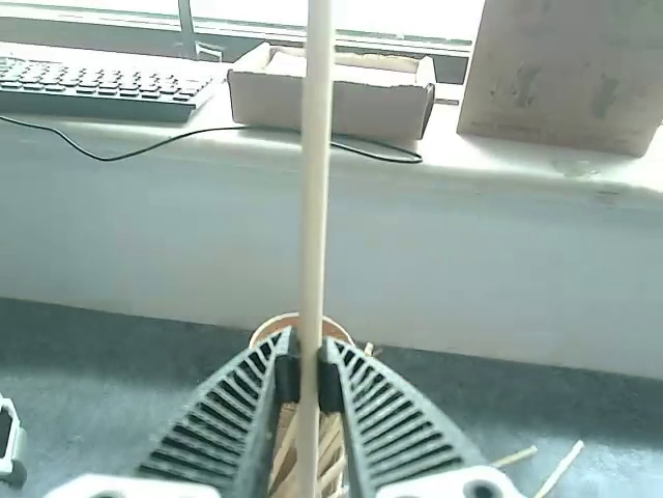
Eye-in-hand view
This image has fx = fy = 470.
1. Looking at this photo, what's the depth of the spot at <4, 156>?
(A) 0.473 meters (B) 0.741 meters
A
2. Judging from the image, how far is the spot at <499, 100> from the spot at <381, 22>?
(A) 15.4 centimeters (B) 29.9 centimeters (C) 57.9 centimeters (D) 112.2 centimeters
B
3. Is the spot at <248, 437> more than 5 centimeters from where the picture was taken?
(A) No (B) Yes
B
